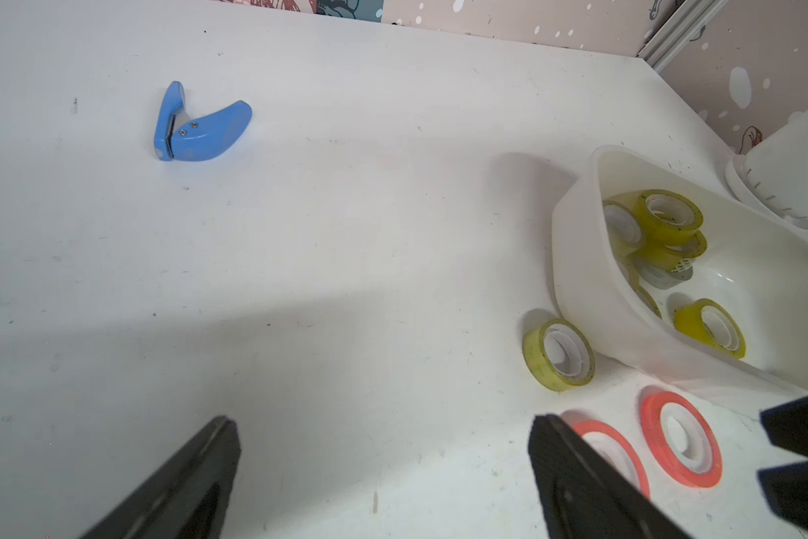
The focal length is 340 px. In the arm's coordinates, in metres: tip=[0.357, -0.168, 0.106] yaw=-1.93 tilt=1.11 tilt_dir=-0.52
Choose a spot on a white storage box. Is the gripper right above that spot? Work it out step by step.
White storage box: at (762, 271)
Going straight down, the gripper lands at: (332, 455)
Offset right in the picture ~ 0.394 m
Offset up in the picture ~ 0.144 m
Picture right, in the arm's axes = (cos(yaw), sin(yaw)) = (cos(-1.93), sin(-1.93)) = (-0.352, -0.936)
Picture up, in the arm's axes = (-sin(yaw), cos(yaw)) = (0.936, -0.352)
Move = offset right * picture right + offset up * picture up = 0.394 * (-0.352, -0.936) + 0.144 * (0.936, -0.352) = (-0.004, -0.419) m
Goal = tip + move = (0.357, -0.168) + (-0.004, -0.419) = (0.353, -0.587) m
Distance to move = sqrt((-0.004)**2 + (-0.419)**2) = 0.419 m
Lined up (within 0.02 m)? 0.419 >= 0.02, so no
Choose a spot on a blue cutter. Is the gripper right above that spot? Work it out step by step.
Blue cutter: at (192, 142)
Going straight down, the gripper lands at: (332, 455)
Offset right in the picture ~ -0.110 m
Offset up in the picture ~ 0.163 m
Picture right, in the arm's axes = (cos(yaw), sin(yaw)) = (cos(-1.93), sin(-1.93)) = (-0.352, -0.936)
Picture up, in the arm's axes = (-sin(yaw), cos(yaw)) = (0.936, -0.352)
Move = offset right * picture right + offset up * picture up = -0.110 * (-0.352, -0.936) + 0.163 * (0.936, -0.352) = (0.191, 0.046) m
Goal = tip + move = (0.357, -0.168) + (0.191, 0.046) = (0.548, -0.122) m
Distance to move = sqrt(0.191**2 + 0.046**2) = 0.196 m
Lined up (within 0.02 m)? 0.196 >= 0.02, so no
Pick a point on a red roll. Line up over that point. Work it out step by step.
Red roll: at (695, 465)
Going straight down, the gripper lands at: (332, 455)
Offset right in the picture ~ 0.243 m
Offset up in the picture ~ -0.003 m
Picture right, in the arm's axes = (cos(yaw), sin(yaw)) = (cos(-1.93), sin(-1.93)) = (-0.352, -0.936)
Picture up, in the arm's axes = (-sin(yaw), cos(yaw)) = (0.936, -0.352)
Move = offset right * picture right + offset up * picture up = 0.243 * (-0.352, -0.936) + (-0.003) * (0.936, -0.352) = (-0.088, -0.226) m
Goal = tip + move = (0.357, -0.168) + (-0.088, -0.226) = (0.269, -0.394) m
Distance to move = sqrt((-0.088)**2 + (-0.226)**2) = 0.243 m
Already lined up (within 0.02 m)? 0.243 >= 0.02, so no
